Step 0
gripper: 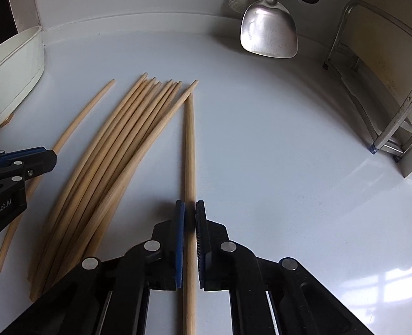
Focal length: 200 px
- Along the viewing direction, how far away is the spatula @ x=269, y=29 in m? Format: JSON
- {"result_m": 0.224}
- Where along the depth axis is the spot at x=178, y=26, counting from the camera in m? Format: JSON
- {"result_m": 0.299}
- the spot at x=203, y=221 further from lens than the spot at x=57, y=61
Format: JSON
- {"result": false}
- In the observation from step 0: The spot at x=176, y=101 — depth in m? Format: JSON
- {"result_m": 0.185}
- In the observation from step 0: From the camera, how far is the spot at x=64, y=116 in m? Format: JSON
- {"result_m": 0.164}
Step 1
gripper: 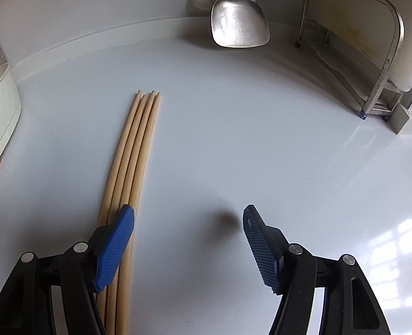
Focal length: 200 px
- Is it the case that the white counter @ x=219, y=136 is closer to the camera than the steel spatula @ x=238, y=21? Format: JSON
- {"result": true}
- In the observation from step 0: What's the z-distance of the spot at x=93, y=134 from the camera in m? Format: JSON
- {"result_m": 0.155}
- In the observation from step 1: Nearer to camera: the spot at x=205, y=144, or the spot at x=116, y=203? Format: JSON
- {"result": "spot at x=116, y=203"}
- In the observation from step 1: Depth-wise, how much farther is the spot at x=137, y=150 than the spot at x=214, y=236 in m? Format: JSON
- {"result_m": 0.031}
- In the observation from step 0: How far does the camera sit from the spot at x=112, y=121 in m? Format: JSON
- {"result_m": 0.160}
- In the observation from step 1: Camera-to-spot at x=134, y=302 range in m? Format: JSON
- {"result_m": 0.093}
